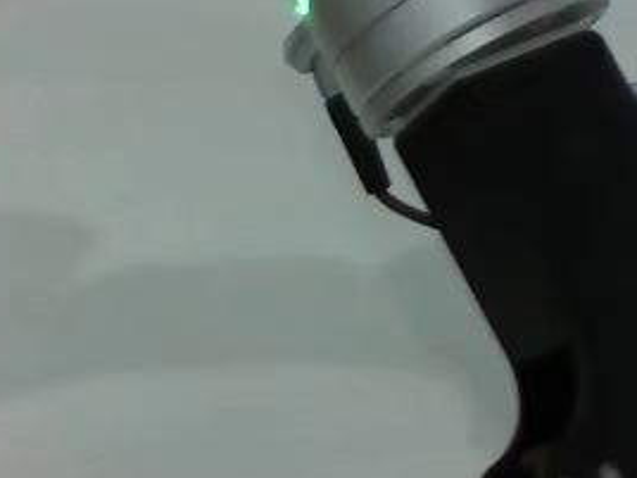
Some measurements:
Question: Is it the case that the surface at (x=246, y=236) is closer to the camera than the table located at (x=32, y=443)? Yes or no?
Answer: no

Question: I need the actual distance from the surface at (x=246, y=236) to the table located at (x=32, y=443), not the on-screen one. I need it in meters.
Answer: 0.122 m

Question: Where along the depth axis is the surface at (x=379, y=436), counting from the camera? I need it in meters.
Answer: 0.430 m

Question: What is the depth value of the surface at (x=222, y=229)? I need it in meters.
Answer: 0.533 m

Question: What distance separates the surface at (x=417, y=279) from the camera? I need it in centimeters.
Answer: 49.4 cm

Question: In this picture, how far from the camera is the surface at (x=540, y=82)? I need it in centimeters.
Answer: 26.7 cm

